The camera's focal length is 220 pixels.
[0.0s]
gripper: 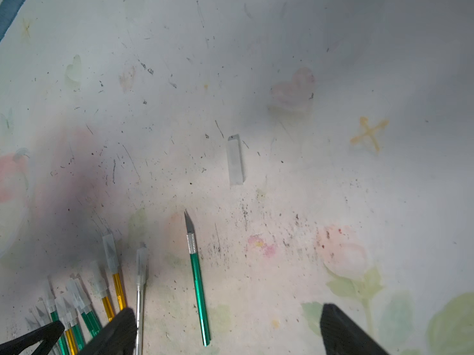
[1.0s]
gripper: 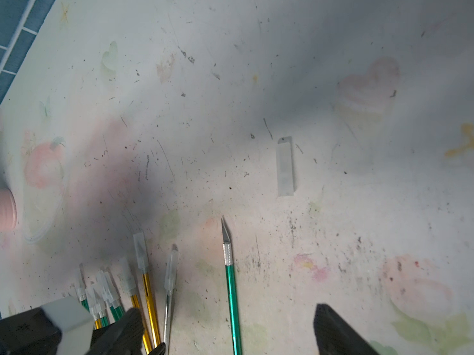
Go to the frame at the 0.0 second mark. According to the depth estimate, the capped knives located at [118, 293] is 288mm from the camera.
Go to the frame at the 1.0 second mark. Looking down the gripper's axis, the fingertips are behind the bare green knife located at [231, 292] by 89mm.
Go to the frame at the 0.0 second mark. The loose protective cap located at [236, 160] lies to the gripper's right.
